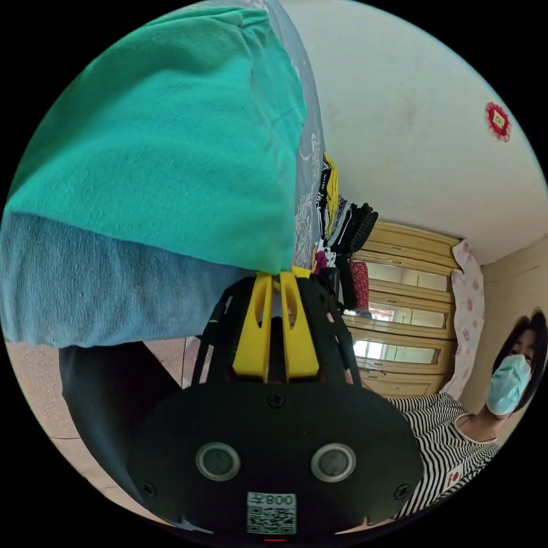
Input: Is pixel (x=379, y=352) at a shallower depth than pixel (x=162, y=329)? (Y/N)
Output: N
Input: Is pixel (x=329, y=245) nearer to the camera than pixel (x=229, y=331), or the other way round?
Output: pixel (x=229, y=331)
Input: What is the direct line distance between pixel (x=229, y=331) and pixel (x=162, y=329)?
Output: 6.6 centimeters
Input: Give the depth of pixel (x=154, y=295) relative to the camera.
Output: 8.7 centimeters
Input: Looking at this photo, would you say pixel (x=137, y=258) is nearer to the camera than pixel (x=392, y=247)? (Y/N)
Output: Y
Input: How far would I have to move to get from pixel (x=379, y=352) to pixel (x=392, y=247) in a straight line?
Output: 103.6 centimeters
